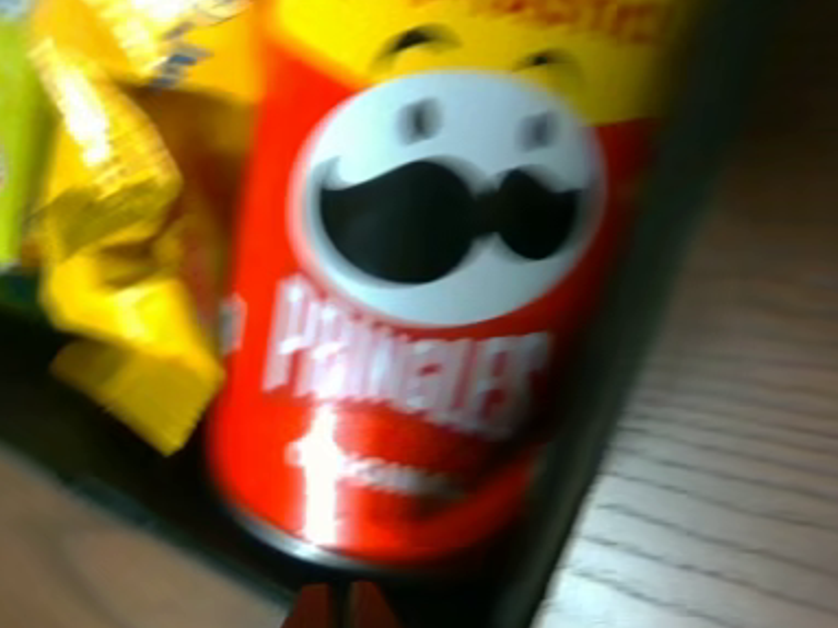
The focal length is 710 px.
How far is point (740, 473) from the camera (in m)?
0.145
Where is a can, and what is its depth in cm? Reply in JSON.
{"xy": [464, 97], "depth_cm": 8.3}
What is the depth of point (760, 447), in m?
0.142
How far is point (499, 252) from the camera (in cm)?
8.8
